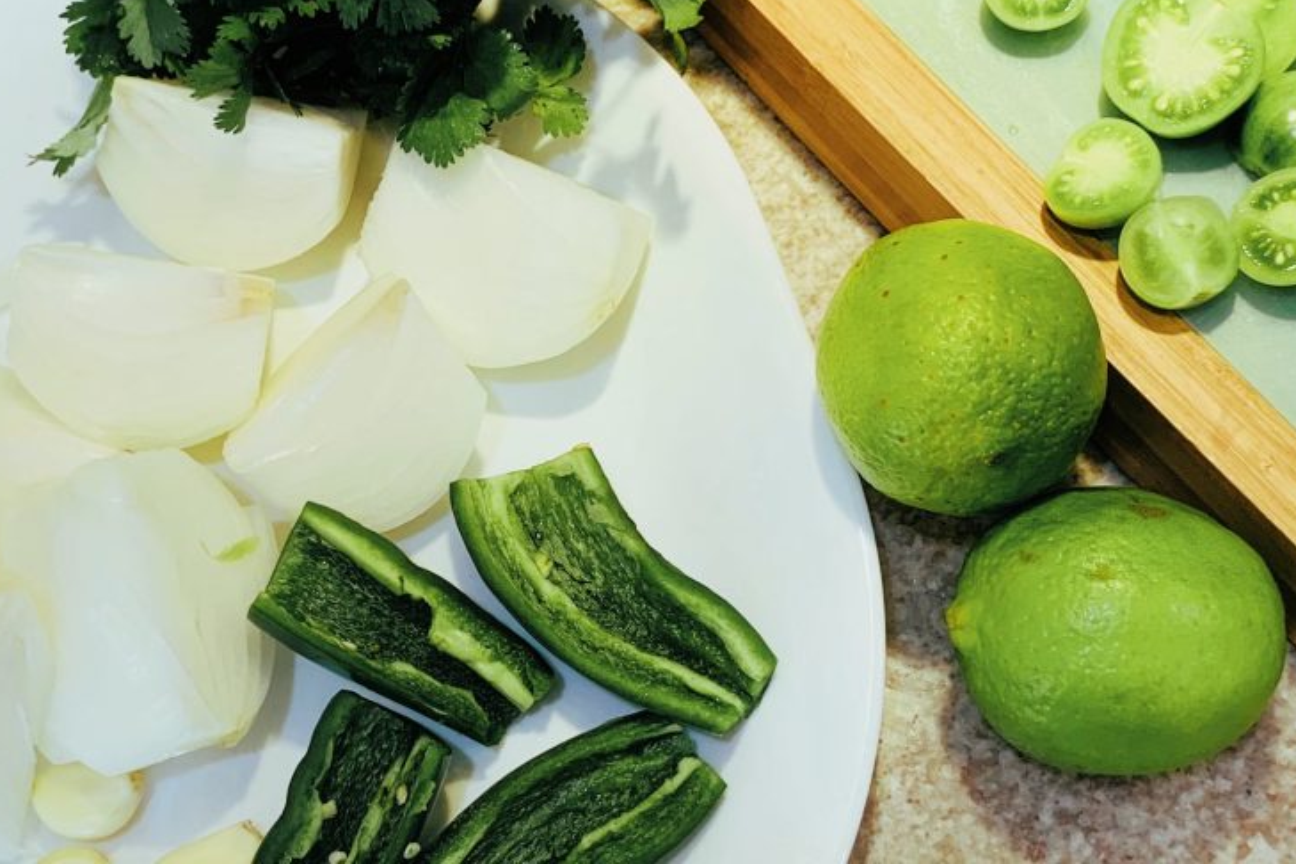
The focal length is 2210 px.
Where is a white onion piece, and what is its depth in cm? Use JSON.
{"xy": [146, 612], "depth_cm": 40.9}
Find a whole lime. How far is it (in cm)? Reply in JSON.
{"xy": [1115, 632], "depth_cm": 39.6}
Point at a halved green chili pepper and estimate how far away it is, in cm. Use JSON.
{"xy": [608, 594], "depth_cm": 43.1}
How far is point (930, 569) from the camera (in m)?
0.460
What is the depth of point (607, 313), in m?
0.438
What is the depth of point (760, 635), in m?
0.427
